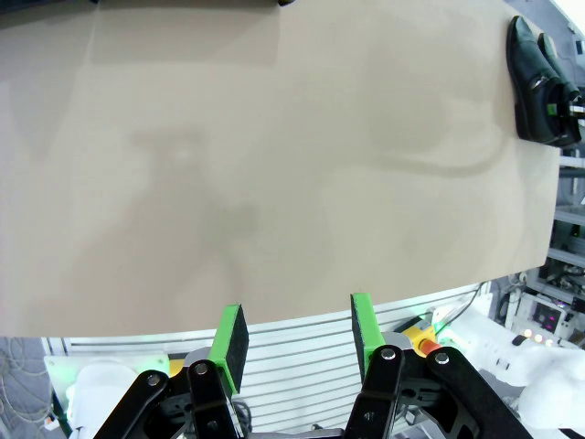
Distance of point (176, 83) from the lens? 331 millimetres
How far apart, point to point, are point (518, 26) and point (489, 172)? 329 millimetres
What's the range from the camera to point (540, 324)? 2159 millimetres
Work out which of point (518, 26) and point (38, 273) is closer to the camera. Point (38, 273)
point (493, 324) or point (55, 76) nearer to camera Point (55, 76)
